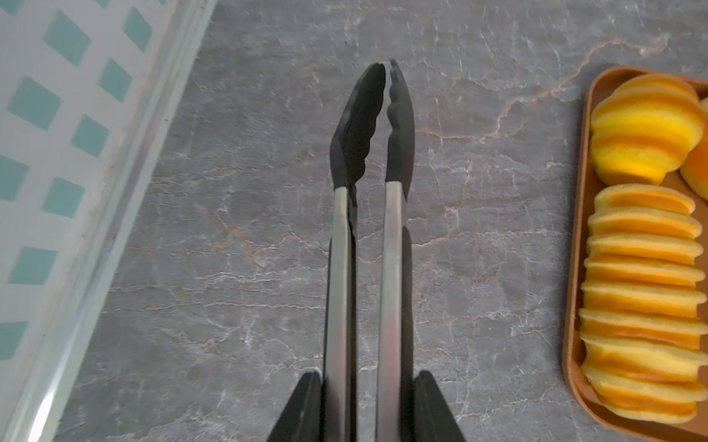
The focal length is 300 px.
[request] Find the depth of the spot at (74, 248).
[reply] In this image, the depth of the spot at (74, 248) is roughly 30.4 centimetres.
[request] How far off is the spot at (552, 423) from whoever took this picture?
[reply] The depth of the spot at (552, 423) is 20.6 centimetres.
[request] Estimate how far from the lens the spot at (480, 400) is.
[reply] The spot at (480, 400) sits 21.3 centimetres from the camera.
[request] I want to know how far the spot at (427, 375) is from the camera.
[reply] The range from the camera to the spot at (427, 375) is 8.7 centimetres.
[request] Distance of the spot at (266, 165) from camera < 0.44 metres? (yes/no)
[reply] yes
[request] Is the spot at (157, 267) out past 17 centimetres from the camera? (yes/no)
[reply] yes
